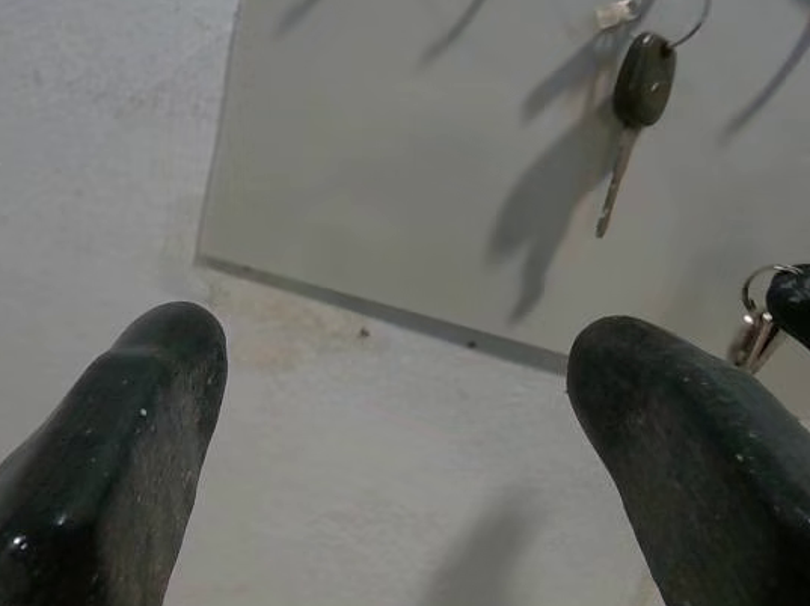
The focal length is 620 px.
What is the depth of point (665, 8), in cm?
24.0
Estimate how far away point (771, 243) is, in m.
0.257
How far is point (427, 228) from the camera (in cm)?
28.1
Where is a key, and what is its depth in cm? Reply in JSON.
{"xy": [641, 92], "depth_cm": 22.8}
